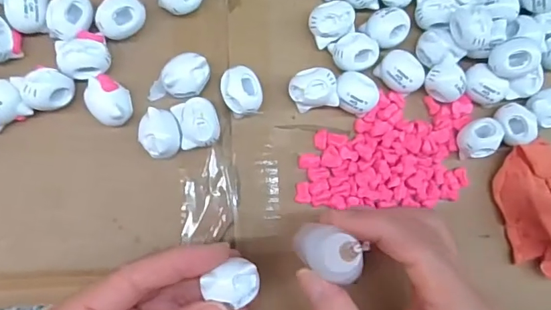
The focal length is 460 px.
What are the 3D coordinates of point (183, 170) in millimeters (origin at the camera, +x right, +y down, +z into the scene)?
(-50, 8, 254)

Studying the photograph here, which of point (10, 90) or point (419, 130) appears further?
point (419, 130)

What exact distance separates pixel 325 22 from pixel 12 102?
167mm

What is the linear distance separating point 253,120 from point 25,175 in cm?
12.5

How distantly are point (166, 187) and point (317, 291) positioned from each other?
3.97 inches

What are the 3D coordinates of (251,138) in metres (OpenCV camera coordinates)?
(-0.014, -0.009, 0.260)

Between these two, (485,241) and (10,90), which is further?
(485,241)

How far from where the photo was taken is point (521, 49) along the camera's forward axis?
250 millimetres

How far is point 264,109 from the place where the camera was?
0.861 ft

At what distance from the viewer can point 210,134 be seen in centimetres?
24.0

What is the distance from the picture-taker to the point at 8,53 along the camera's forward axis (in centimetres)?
23.8

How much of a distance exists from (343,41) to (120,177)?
143mm

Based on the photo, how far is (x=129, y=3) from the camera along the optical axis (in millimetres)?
243

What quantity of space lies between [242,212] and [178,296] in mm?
55

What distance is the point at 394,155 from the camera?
10.31 inches

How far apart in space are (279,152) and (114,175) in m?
0.09

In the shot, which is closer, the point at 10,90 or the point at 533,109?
the point at 10,90

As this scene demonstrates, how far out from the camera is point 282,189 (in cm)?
26.1

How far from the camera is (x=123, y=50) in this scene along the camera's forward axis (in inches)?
10.08

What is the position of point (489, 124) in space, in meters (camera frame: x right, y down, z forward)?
(0.122, -0.017, 0.262)

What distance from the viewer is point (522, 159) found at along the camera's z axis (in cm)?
26.7
